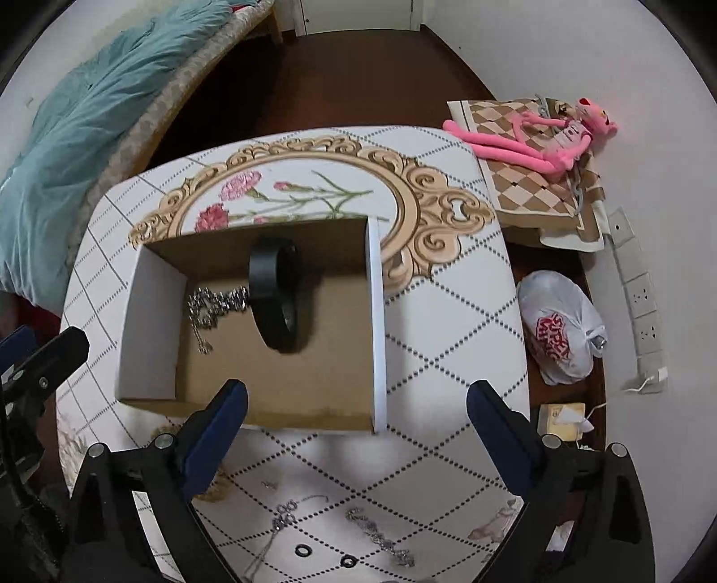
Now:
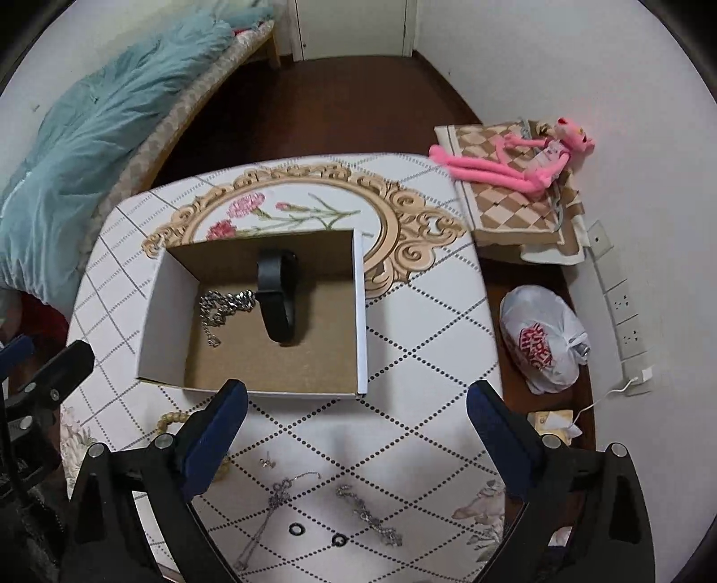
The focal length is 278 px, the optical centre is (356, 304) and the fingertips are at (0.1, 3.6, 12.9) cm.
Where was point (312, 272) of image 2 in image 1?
[317, 264]
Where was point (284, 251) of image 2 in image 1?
[283, 241]
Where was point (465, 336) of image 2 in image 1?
[494, 342]
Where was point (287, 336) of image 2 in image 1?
[287, 342]
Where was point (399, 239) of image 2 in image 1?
[419, 225]
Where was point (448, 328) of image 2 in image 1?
[476, 333]
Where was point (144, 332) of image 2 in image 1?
[123, 342]
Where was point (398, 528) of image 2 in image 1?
[411, 550]
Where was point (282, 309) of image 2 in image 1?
[279, 313]
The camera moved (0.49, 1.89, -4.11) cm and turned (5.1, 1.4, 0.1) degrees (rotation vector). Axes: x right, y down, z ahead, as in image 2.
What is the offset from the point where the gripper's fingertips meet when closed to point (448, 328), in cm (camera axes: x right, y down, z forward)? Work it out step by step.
Match in image 1: (476, 333)
Lens distortion: small
Without the rotation = (476, 333) rotated by (-5.1, -1.4, -0.1) degrees = (470, 358)
Shift in y = 358 - 328 = 30 px
Pixels from centre = 358 - 304 = 54 px
Depth = (focal length * move down - pixels from centre * move ahead) / shift = (278 * 1.89 - 54 * (-4.11)) / 30 = (525.42 - (-221.94)) / 30 = 747.36 / 30 = 24.9 cm
Right of the camera: about 8.6 cm
Down from the camera: about 2.2 cm
Offset = (right, down, depth) - fingertips = (8.6, 2.2, 24.9) - (0.1, 3.6, 12.9) = (8.5, -1.4, 12.0) cm
Between the fingers? no
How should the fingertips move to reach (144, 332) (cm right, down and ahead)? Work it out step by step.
Match in image 1: (123, 342)
Lens distortion: too large to triangulate
Depth by eye: about 17.4 cm
Right of the camera: about -17.1 cm
Down from the camera: about 2.3 cm
Offset = (right, down, depth) - fingertips = (-17.1, 2.3, 17.4) - (0.1, 3.6, 12.9) = (-17.2, -1.3, 4.5) cm
Between the fingers? no
